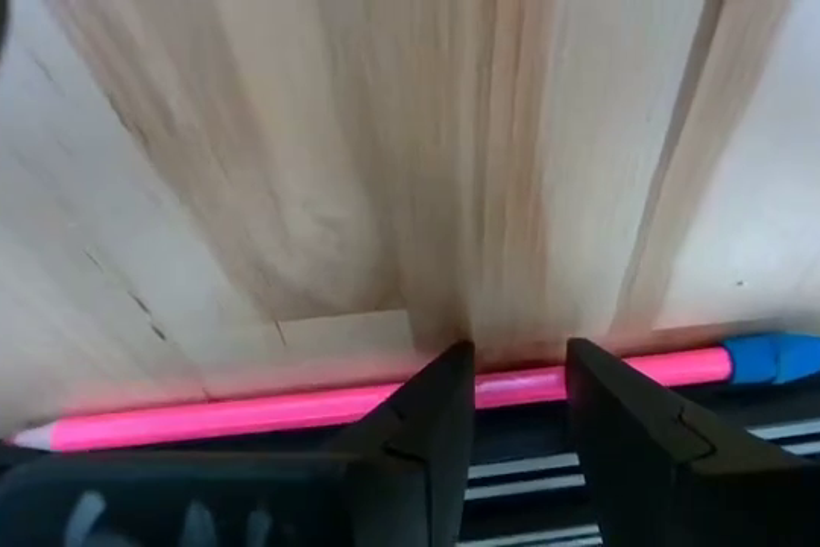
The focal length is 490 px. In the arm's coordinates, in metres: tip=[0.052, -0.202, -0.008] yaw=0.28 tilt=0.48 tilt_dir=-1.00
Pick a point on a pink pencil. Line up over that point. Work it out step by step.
Pink pencil: pixel (263, 409)
Spot straight below the gripper: (519, 347)
Offset right in the image ≈ -0.058 m
Offset up in the image ≈ -0.005 m
Image right, in the arm's axes = (cos(yaw), sin(yaw)) = (cos(0.28), sin(0.28)) = (0.961, 0.276)
Image up, in the arm's axes = (-sin(yaw), cos(yaw)) = (-0.276, 0.961)
Move = offset right × image right + offset up × image up = -0.058 × (0.961, 0.276) + (-0.005) × (-0.276, 0.961) = (-0.054, -0.021) m
New position = tip + move = (0.052, -0.202) + (-0.054, -0.021) = (-0.002, -0.223) m
Distance to move = √((-0.054)² + (-0.021)²) = 0.058 m
Lined up already (within 0.02 m)? 0.058 ≥ 0.02, so no
